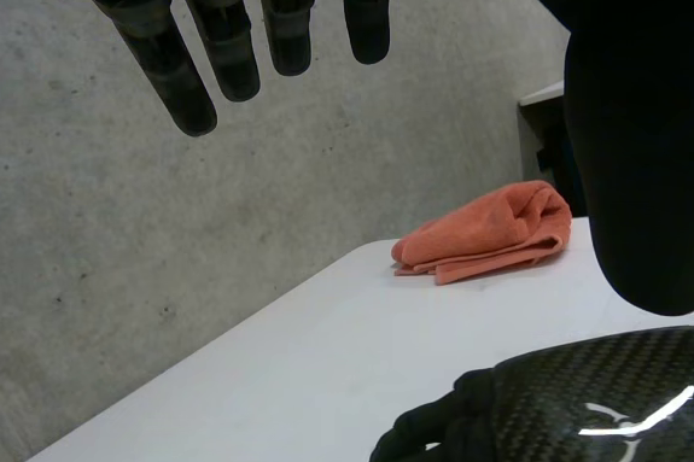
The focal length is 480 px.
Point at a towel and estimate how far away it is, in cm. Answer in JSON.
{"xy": [518, 224], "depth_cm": 60.9}
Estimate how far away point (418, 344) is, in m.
0.503
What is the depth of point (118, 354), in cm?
62.3
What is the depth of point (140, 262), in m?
0.654
